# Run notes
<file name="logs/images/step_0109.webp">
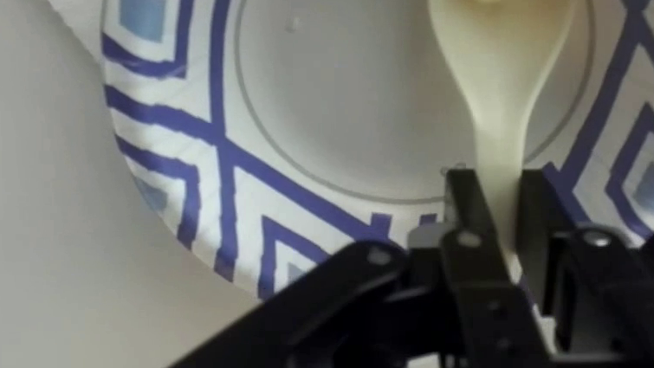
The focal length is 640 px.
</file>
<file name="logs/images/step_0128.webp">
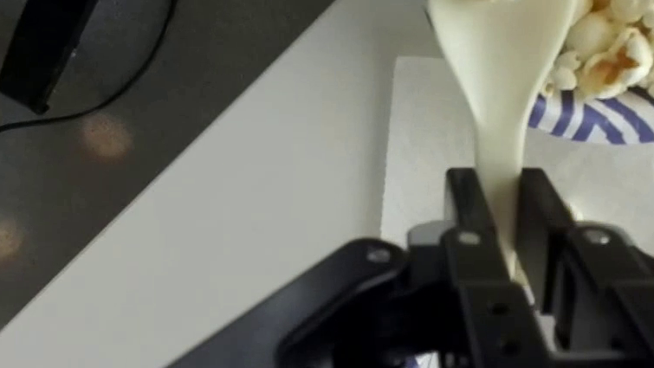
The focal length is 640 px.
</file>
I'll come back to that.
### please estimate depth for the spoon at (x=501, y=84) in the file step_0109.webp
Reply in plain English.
Maybe 6.3 inches.

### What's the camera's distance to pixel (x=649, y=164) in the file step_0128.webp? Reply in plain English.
It's about 10.1 inches away.

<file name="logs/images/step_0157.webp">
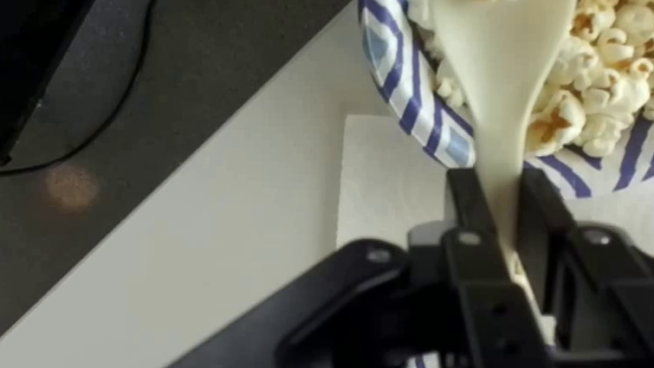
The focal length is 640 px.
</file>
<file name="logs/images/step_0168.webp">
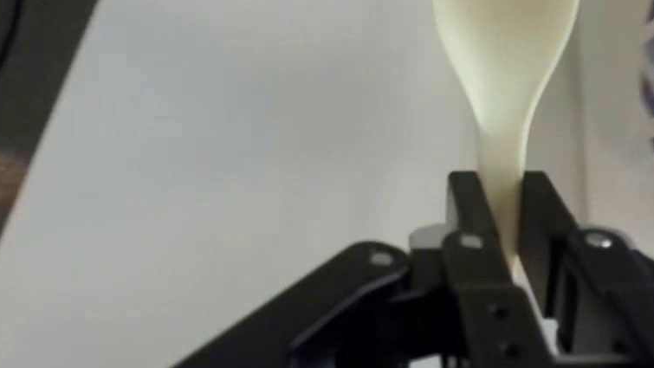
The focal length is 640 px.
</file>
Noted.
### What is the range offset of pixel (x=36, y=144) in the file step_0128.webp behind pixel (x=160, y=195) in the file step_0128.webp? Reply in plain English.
Around 36.0 inches deeper.

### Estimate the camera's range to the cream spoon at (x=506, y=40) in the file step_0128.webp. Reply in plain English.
That's 6.1 inches.

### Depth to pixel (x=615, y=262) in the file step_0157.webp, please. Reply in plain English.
Roughly 4.6 inches.

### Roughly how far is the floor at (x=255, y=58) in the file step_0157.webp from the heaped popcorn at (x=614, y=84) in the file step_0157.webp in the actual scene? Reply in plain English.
approx 35.9 inches

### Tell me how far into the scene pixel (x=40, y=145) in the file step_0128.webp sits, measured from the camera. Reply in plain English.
It's 47.6 inches away.

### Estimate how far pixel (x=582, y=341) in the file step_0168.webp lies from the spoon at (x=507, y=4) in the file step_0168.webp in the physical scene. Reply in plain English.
Just about 3.2 inches.

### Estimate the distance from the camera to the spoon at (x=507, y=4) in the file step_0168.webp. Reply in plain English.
Roughly 6.0 inches.

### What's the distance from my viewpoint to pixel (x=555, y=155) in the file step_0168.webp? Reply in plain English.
It's about 8.8 inches away.

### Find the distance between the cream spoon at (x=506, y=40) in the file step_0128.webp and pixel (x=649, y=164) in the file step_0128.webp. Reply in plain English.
Estimated: 5.5 inches.

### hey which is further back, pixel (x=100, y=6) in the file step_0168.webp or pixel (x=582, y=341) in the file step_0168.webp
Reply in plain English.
Looks like pixel (x=100, y=6) in the file step_0168.webp.

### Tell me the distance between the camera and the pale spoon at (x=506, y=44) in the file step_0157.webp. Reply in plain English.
About 6.1 inches from the camera.

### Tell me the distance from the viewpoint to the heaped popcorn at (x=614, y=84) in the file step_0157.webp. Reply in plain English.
Approximately 8.5 inches.

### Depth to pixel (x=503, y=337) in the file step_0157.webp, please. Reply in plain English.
Maybe 3.6 inches.

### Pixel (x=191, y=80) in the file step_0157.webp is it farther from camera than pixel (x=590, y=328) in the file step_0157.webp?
yes

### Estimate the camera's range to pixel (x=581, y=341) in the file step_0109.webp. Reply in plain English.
About 4.7 inches.

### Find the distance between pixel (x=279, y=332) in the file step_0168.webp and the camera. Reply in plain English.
Depth: 4.0 inches.

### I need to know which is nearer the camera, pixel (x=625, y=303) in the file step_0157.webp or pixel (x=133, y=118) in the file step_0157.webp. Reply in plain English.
That would be pixel (x=625, y=303) in the file step_0157.webp.

